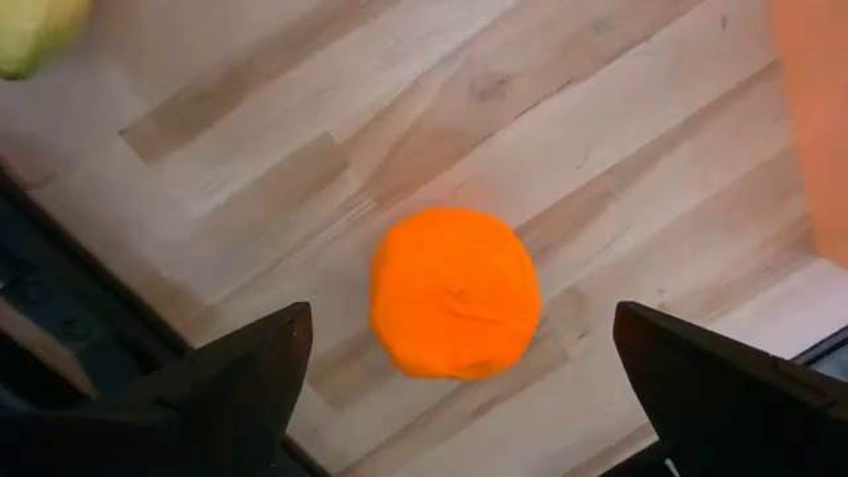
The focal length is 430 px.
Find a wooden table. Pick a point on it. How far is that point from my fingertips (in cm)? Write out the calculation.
Where the fingertips would meet: pixel (467, 317), depth ~ 11.0 cm
Wooden table: pixel (623, 119), depth ~ 20.0 cm
Ahead = object depth - fingertip depth = 20.0 - 11.0 = 9.0 cm
Right of the fingertips ~ 8.2 cm
Down from the fingertips ~ -7.6 cm
Distance = sqrt(ahead**2 + right**2 + down**2) = sqrt(9.0**2 + 8.2**2 + (-7.6)**2) = 14.4 cm
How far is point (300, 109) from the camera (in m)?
0.177
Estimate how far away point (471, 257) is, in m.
0.158
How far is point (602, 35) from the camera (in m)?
0.185
